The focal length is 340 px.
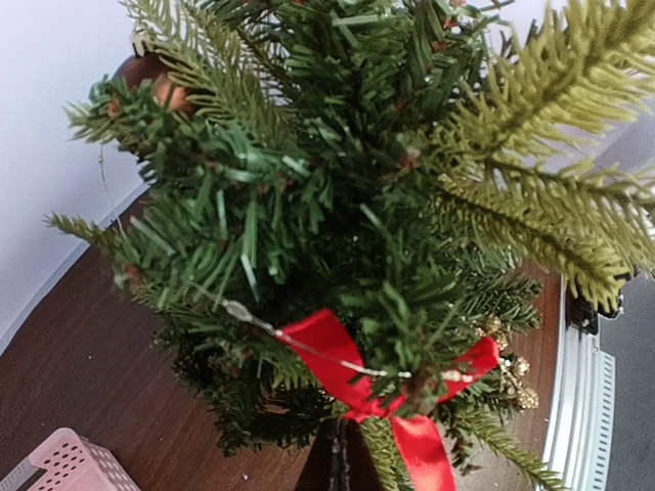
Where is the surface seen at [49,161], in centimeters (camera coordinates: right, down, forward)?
(-38.3, -12.7, 33.8)

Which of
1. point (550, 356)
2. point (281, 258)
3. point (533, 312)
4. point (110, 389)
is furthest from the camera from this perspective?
point (550, 356)

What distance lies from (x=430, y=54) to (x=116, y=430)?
431 millimetres

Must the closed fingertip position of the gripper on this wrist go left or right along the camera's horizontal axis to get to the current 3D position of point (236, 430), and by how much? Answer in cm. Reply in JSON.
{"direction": "left", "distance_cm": 4.4}

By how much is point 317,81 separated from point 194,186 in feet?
0.172

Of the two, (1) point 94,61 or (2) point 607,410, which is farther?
(2) point 607,410

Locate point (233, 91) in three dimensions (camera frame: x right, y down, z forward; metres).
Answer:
(-0.034, -0.055, 0.103)

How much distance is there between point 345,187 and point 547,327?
500 millimetres

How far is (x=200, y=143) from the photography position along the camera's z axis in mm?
65

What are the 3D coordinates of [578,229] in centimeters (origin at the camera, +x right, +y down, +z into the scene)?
(5.4, -0.6, 6.4)

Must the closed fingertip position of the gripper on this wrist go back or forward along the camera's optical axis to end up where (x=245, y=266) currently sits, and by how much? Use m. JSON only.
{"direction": "back", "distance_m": 0.019}

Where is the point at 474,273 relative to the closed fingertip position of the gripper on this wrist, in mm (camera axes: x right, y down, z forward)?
(80, -43, 100)

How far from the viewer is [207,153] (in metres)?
0.068

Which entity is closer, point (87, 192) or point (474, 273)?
point (474, 273)

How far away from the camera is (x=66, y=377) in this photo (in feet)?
1.045

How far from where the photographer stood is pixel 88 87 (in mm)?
348

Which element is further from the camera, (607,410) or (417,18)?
(607,410)

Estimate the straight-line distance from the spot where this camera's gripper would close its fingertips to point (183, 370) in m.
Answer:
0.085

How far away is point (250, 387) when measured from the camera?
12.2 centimetres

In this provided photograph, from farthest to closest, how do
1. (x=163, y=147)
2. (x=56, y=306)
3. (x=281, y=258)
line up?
(x=56, y=306), (x=281, y=258), (x=163, y=147)

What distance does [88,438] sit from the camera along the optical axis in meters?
0.285

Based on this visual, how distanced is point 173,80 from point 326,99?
0.049 meters

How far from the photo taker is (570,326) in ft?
1.493

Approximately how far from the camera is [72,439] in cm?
22.2

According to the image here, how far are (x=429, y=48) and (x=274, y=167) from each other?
5.6 cm

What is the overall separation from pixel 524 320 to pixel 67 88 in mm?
543

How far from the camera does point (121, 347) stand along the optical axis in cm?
35.8
